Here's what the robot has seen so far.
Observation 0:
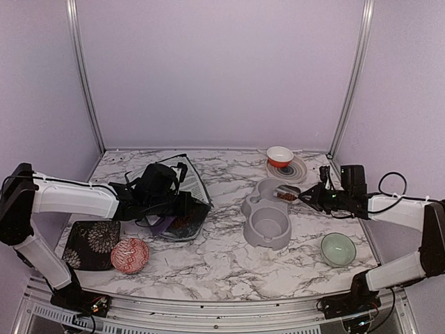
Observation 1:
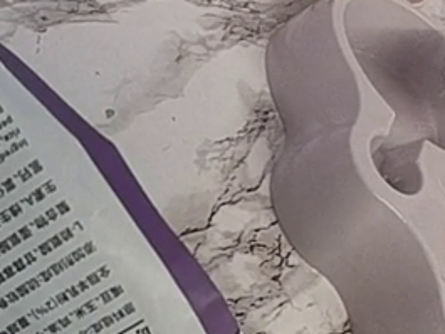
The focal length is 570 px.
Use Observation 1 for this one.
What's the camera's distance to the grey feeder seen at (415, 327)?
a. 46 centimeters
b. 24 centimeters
b. 24 centimeters

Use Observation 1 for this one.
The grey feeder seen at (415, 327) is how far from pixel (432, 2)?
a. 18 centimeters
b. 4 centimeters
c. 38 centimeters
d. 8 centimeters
c. 38 centimeters

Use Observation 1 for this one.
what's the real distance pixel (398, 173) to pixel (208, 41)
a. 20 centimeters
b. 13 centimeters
b. 13 centimeters

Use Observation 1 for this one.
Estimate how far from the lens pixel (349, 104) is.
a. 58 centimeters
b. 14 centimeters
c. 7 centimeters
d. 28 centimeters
d. 28 centimeters

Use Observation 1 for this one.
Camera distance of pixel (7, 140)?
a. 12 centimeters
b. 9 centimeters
a. 12 centimeters

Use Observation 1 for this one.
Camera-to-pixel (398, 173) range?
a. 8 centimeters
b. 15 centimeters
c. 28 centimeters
c. 28 centimeters

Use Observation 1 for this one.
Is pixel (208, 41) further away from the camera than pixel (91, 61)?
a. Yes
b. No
a. Yes

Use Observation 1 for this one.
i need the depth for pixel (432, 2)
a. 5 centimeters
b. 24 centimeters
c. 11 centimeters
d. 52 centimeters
d. 52 centimeters

